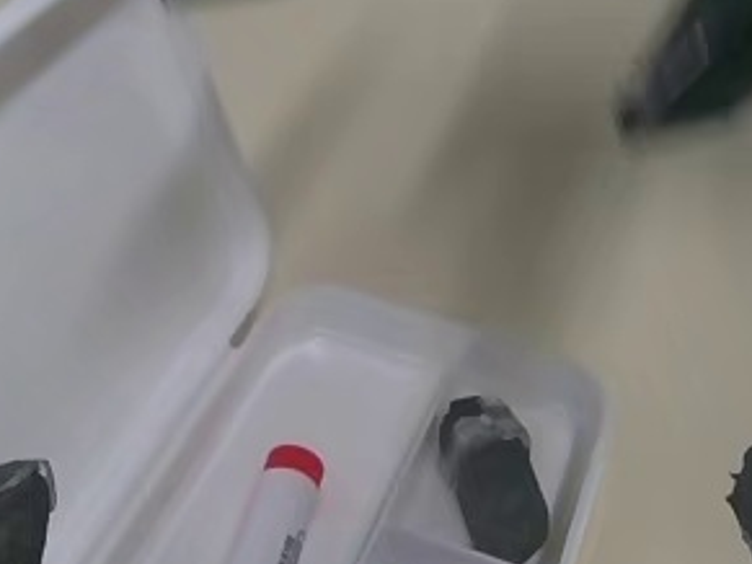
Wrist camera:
> How far should the jaws open to grab the small dark grey block?
0.018 meters
> Can you tell how far the small dark grey block is from the camera?
0.228 meters
